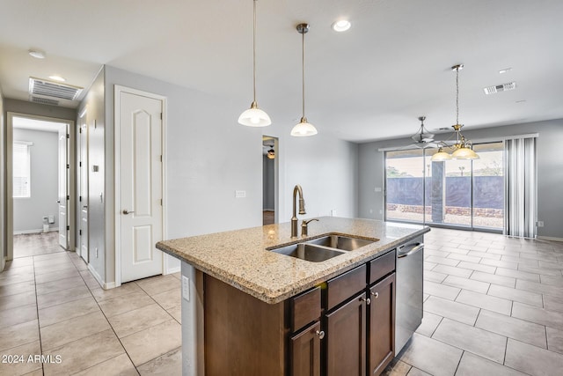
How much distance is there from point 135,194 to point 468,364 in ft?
12.4

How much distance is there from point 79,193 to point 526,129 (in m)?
9.43

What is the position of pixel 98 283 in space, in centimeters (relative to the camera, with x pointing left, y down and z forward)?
(237, 123, 338)

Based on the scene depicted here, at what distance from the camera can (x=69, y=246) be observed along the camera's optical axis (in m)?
4.93

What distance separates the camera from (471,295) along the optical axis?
120 inches

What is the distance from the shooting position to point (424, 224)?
7.70 metres

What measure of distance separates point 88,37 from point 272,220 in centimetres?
651

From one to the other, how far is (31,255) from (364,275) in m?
5.83

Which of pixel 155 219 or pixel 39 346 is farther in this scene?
pixel 155 219

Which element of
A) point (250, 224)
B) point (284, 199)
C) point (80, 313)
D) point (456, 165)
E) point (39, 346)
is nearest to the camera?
point (39, 346)

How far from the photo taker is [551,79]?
351 centimetres

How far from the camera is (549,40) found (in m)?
2.54

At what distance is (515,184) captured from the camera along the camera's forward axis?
6145 millimetres

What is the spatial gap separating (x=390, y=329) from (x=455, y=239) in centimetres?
516

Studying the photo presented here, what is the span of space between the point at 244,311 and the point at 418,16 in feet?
8.47

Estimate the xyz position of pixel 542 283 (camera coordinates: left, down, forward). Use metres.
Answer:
(-3.32, 1.22, 3.32)

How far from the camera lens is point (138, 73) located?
338cm

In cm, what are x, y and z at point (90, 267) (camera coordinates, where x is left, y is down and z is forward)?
(283, 117, 385)

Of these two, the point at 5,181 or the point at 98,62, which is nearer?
the point at 98,62

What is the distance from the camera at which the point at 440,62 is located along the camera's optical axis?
3018mm

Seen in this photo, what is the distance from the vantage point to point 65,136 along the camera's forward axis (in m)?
5.00

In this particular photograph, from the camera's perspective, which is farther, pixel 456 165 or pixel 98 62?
pixel 456 165

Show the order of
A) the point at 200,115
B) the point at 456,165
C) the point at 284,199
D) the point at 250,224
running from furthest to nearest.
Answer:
1. the point at 456,165
2. the point at 284,199
3. the point at 250,224
4. the point at 200,115
